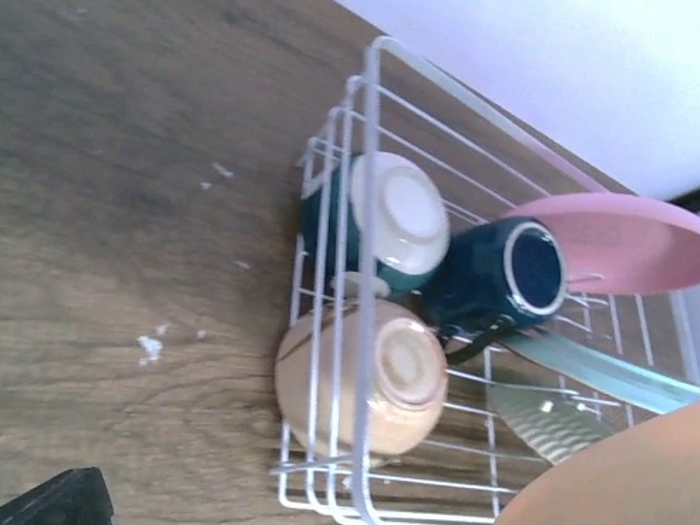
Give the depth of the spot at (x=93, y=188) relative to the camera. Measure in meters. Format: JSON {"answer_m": 0.338}
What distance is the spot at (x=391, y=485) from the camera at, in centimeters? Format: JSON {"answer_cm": 39.3}
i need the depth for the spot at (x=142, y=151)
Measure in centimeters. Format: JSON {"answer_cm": 36.7}
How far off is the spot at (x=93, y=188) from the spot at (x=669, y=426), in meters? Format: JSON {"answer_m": 0.331}
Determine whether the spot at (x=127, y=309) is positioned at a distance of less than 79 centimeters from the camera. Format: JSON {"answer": true}
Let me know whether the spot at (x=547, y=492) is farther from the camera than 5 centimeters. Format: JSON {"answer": true}
